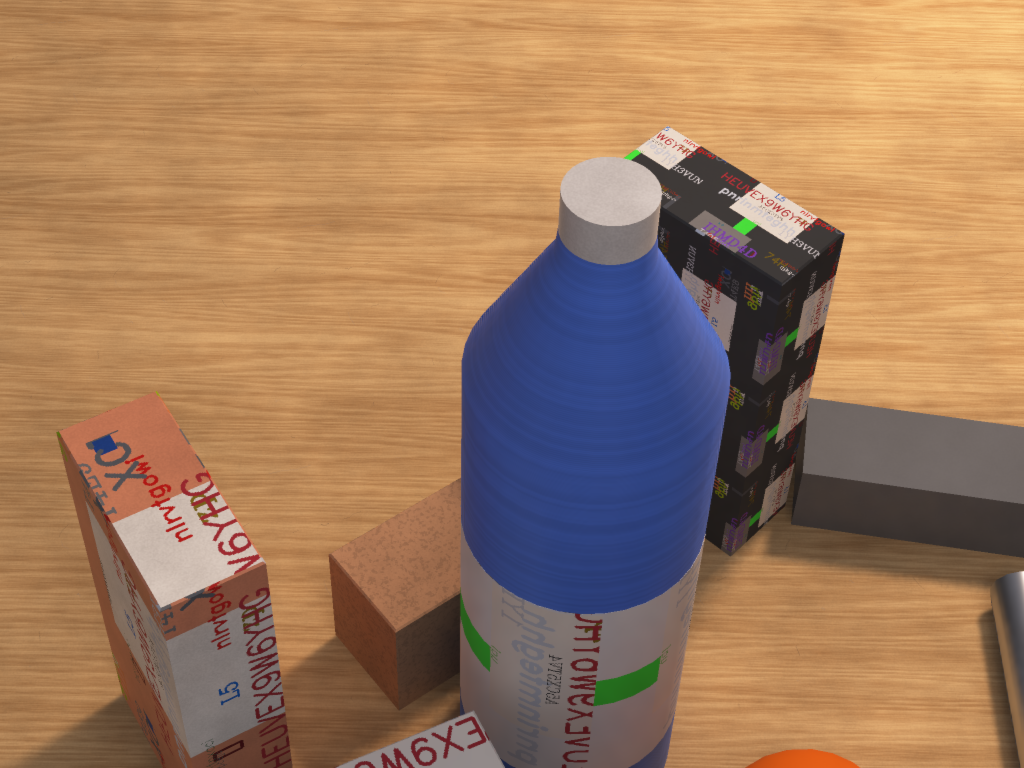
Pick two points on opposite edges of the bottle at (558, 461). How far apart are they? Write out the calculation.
Physical size: about 8.5 cm
Endpoints: (461, 461), (716, 463)
Size in pixels = sqrt((716 - 461)^2 + (463 - 461)^2) = 255 px
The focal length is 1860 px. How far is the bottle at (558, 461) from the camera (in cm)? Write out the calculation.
Distance = focal length * physical size / size in pixels = 1860 * 8.5 / 255 = 62.0 cm
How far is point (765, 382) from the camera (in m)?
0.76
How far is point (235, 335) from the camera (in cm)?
92.8
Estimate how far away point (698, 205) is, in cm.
73.9
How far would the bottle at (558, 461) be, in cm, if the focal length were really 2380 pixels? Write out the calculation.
Distance = focal length * physical size / size in pixels = 2380 * 8.5 / 255 = 79.3 cm
